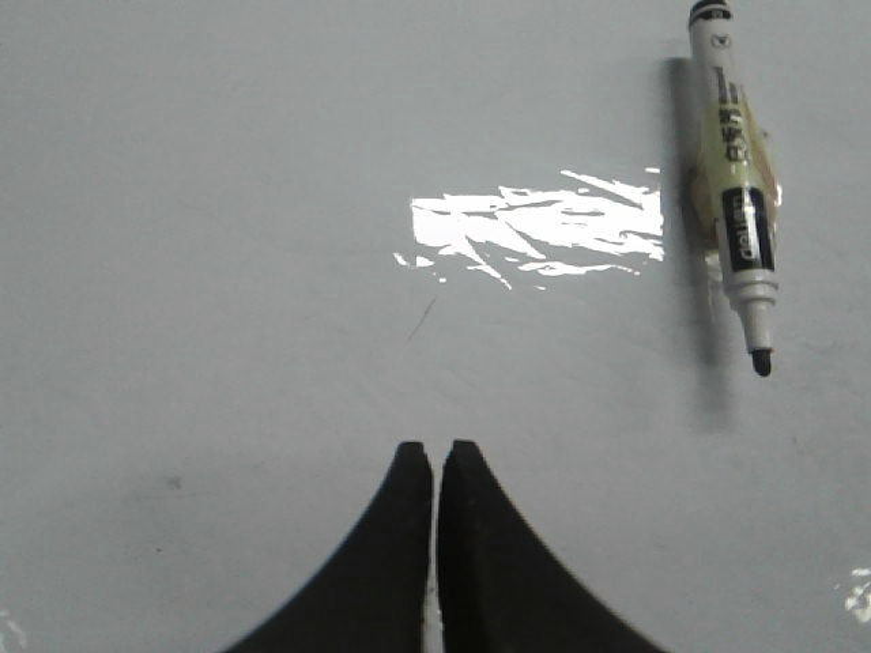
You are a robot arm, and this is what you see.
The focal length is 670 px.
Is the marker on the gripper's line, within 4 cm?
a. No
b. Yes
a. No
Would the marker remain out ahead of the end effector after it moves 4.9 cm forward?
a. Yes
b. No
a. Yes
